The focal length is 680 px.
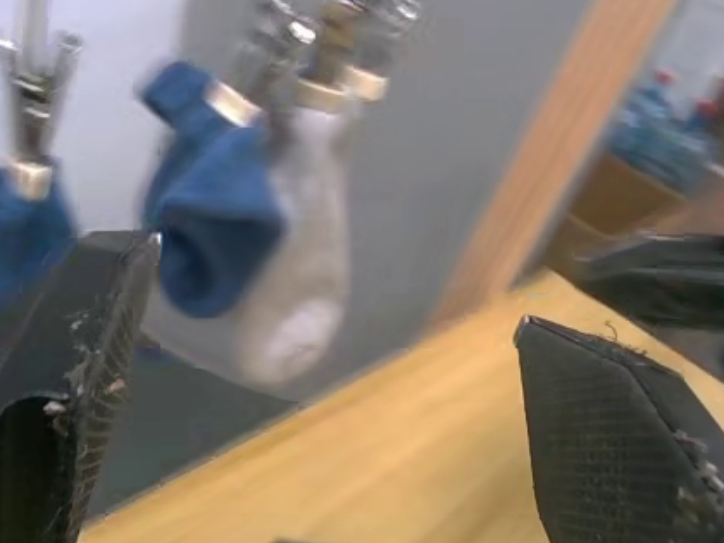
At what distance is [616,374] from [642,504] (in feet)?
0.048

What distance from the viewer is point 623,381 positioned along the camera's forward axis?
8.0 centimetres

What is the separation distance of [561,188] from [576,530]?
478 millimetres

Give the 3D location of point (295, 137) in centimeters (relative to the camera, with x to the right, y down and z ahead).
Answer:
(-2.7, -5.4, 27.3)

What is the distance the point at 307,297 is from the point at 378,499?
0.519 feet

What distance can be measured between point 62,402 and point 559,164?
1.663 feet

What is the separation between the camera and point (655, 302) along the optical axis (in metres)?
0.247

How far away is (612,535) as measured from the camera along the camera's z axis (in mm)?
77

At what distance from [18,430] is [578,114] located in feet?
1.649

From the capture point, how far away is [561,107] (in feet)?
1.664

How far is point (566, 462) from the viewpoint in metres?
0.089

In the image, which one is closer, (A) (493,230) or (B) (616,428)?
(B) (616,428)

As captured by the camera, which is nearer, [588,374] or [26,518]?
[26,518]

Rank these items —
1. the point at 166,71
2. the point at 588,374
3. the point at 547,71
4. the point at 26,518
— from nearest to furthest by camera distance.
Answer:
the point at 26,518 → the point at 588,374 → the point at 166,71 → the point at 547,71

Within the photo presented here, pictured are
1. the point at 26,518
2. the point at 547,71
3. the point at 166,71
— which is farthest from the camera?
the point at 547,71

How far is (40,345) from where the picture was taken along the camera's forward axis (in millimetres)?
63

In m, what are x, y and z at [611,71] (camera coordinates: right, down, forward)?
(0.173, -0.140, 0.489)

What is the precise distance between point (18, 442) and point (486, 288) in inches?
21.74

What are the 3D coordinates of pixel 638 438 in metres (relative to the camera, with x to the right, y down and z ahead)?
(0.029, 0.018, 0.076)

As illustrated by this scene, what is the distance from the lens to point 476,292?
60.0 centimetres

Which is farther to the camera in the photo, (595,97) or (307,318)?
(595,97)

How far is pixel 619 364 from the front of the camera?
8.3 cm

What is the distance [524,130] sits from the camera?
529 millimetres
